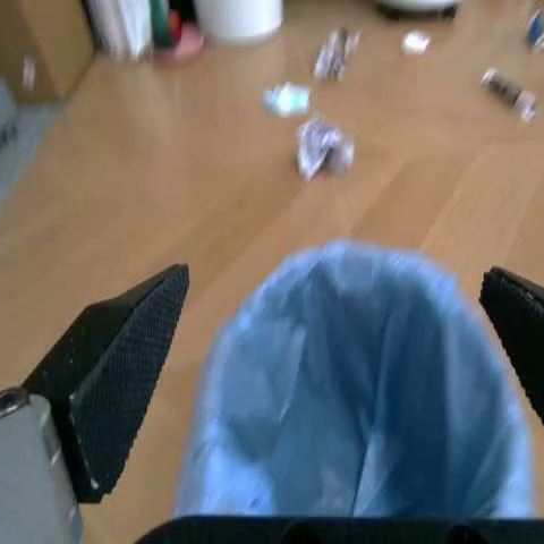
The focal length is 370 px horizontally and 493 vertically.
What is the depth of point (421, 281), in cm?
34.5
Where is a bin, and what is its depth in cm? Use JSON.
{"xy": [359, 397], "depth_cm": 45.9}
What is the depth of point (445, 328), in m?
0.33
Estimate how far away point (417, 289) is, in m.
0.35
